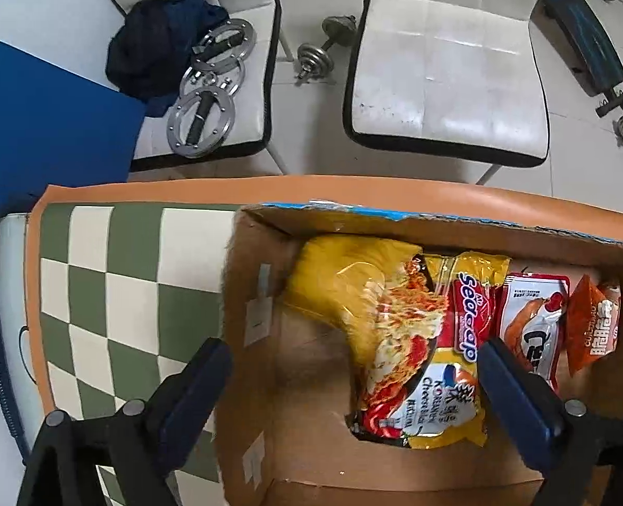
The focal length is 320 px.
Q: How far into the scene is the spot at pixel [567, 86], counting from the camera?
A: Approximately 33.4in
Q: Which of the two, the spot at pixel [535, 447] or the spot at pixel [386, 342], is further from the camera?
A: The spot at pixel [386, 342]
Q: Tell me how far into the scene the spot at pixel [468, 398] sits, measured from the camera.
A: Approximately 7.9in
Q: I need to know which of the spot at pixel [89, 268] and the spot at pixel [315, 449] is farther from the camera.
A: The spot at pixel [89, 268]
Q: what is distance of the spot at pixel [249, 265] to the camera
A: Approximately 7.4in
